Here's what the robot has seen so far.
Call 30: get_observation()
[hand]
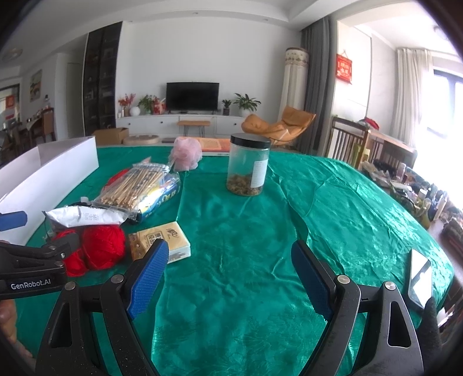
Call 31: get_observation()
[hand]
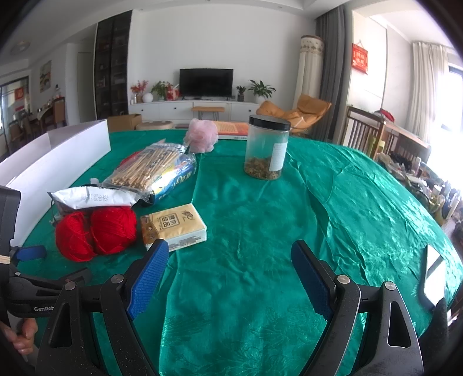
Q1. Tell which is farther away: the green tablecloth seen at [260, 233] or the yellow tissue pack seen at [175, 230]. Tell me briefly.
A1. the green tablecloth

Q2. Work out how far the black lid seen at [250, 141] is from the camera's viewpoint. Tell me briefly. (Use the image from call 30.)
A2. 0.320 metres.

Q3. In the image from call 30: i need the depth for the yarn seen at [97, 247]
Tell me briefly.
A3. Looks like 0.158 metres.

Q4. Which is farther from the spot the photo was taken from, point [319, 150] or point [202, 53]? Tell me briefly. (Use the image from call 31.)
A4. Farther: point [202, 53]

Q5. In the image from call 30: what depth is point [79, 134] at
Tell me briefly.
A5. Around 2.501 metres.

